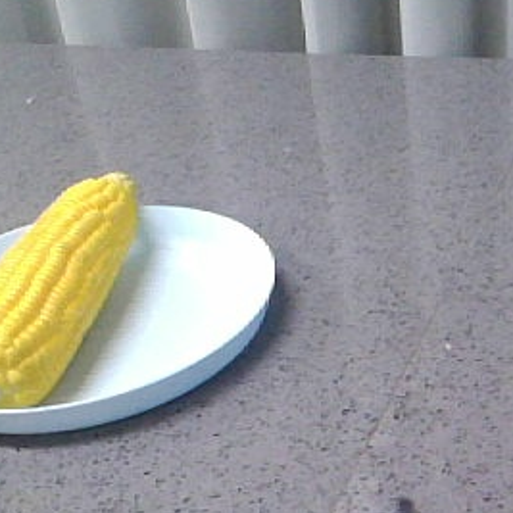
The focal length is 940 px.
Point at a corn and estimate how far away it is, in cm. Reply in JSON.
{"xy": [8, 346], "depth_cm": 39.0}
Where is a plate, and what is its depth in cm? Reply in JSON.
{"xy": [183, 312], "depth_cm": 47.0}
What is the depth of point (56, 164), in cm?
65.2
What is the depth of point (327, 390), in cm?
41.3
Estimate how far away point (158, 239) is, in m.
0.53
